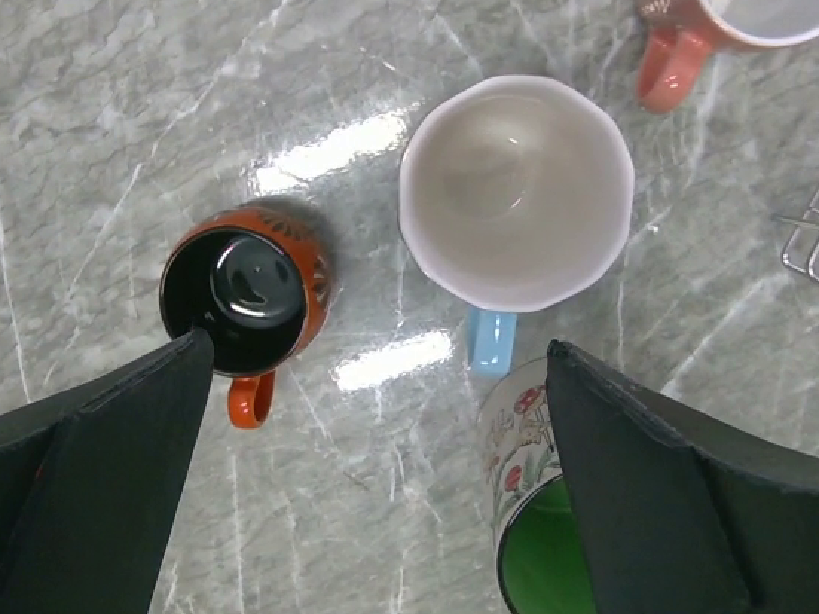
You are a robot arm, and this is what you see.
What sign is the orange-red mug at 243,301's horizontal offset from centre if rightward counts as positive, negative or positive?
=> negative
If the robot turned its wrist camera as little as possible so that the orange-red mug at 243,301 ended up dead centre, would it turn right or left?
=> left
